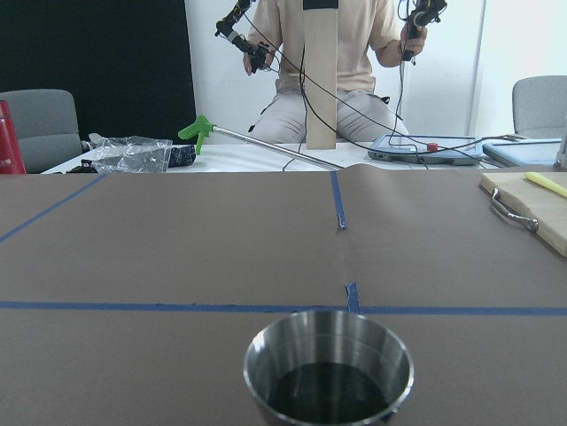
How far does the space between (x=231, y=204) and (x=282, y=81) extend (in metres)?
1.31

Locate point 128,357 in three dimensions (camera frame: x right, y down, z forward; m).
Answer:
(-0.111, 0.100, 0.292)

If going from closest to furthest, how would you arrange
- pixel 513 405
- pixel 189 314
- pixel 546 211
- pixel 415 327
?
pixel 513 405
pixel 415 327
pixel 189 314
pixel 546 211

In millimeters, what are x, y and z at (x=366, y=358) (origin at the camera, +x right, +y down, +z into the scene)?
(31, 54, 155)

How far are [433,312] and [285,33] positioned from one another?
152.5 cm

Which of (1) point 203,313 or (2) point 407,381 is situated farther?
(1) point 203,313

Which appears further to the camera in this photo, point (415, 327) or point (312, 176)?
point (312, 176)

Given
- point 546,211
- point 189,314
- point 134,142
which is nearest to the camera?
point 189,314

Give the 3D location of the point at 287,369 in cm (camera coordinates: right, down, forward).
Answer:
(0.1, 5.8, 15.4)

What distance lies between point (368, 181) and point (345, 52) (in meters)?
1.16

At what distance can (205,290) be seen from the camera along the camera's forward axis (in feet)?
1.21

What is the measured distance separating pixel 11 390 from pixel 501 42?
2774 mm

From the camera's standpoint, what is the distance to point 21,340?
0.31 meters

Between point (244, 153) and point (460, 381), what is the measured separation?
1.10 meters

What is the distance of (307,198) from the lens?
0.58m

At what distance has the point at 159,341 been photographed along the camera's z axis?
1.008 feet

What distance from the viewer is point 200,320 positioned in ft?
1.08

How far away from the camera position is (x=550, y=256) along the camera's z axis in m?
0.40

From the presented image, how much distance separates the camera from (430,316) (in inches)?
12.73

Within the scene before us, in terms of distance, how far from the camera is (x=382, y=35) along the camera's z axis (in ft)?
5.26

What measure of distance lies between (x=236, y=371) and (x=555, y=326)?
9.33 inches

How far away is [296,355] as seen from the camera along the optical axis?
0.16 metres

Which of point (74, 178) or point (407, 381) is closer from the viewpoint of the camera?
point (407, 381)
